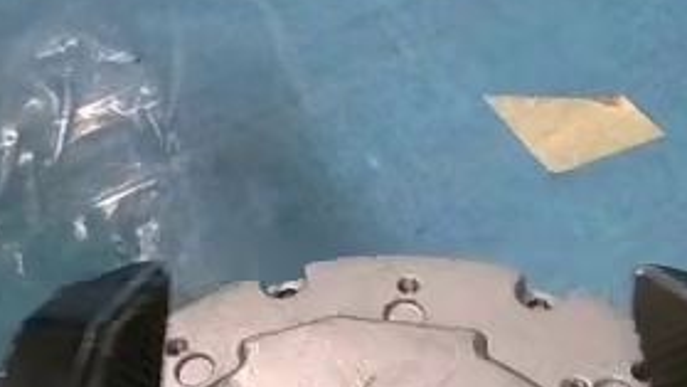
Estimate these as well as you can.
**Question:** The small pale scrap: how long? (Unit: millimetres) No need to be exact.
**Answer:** 29 mm

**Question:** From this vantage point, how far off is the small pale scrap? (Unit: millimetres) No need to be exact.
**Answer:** 201 mm

